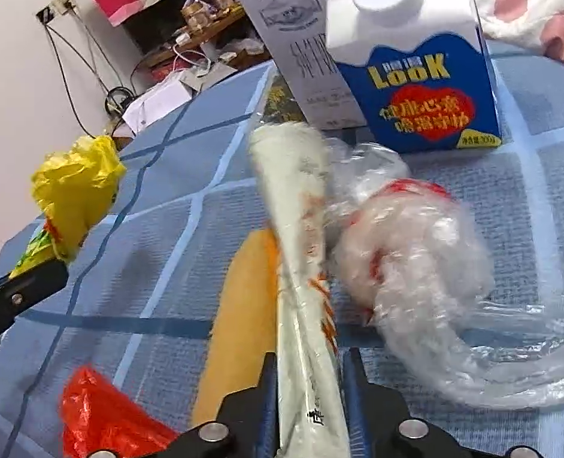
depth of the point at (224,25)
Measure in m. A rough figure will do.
approximately 1.25 m
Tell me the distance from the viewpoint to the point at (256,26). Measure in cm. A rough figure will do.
approximately 20 cm
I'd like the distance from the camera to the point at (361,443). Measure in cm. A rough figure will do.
approximately 7 cm
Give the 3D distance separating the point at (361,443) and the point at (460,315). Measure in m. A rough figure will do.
approximately 0.05 m
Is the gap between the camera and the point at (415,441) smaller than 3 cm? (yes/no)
no
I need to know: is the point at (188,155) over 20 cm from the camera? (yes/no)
yes
